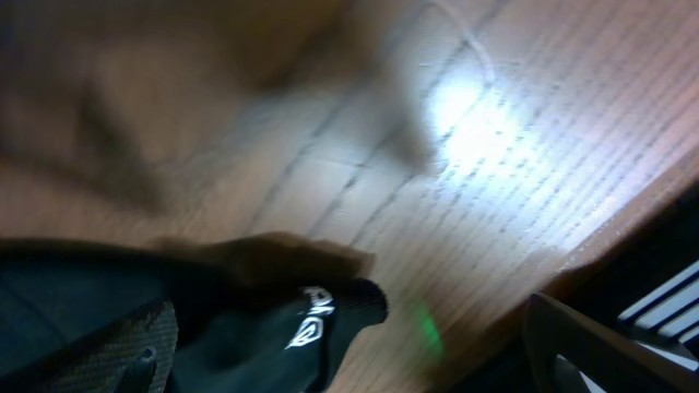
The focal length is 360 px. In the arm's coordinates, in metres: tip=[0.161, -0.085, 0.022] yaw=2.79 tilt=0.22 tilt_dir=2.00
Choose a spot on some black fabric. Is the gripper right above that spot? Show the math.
Black fabric: at (73, 284)
Spot straight below the gripper: (329, 234)
Gap right in the picture: about -0.088 m
Gap up in the picture: about -0.010 m
Picture right, in the arm's axes = (cos(yaw), sin(yaw)) = (cos(2.79), sin(2.79)) = (-0.939, 0.344)
Picture up, in the arm's axes = (-sin(yaw), cos(yaw)) = (-0.344, -0.939)
Move = gap right * picture right + gap up * picture up = -0.088 * (-0.939, 0.344) + (-0.010) * (-0.344, -0.939) = (0.086, -0.021) m
Target = tip + move = (0.161, -0.085) + (0.086, -0.021) = (0.247, -0.106) m
Distance to move = sqrt(0.086^2 + (-0.021)^2) = 0.089 m
Lined up (within 0.02 m)? 0.089 >= 0.02, so no
